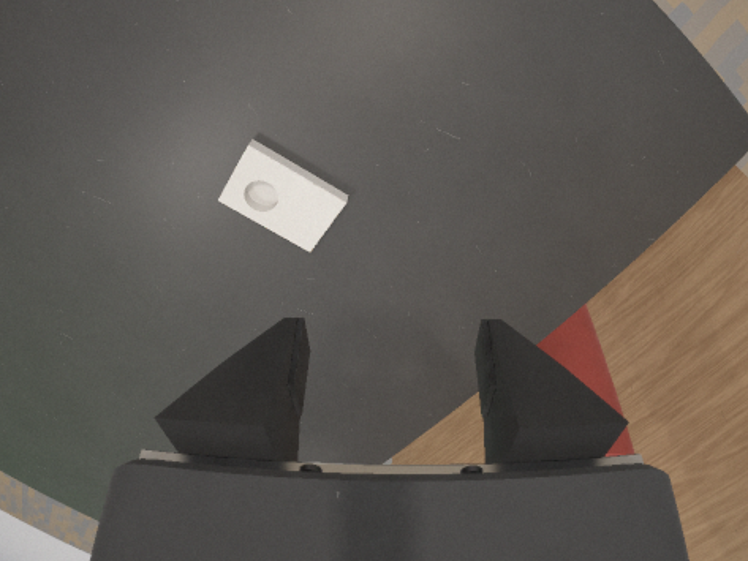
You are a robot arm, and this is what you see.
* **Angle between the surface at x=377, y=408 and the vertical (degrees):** 90
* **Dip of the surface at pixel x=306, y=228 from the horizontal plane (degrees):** 0
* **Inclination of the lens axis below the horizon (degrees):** 52
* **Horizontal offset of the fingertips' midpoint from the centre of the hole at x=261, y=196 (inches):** 3
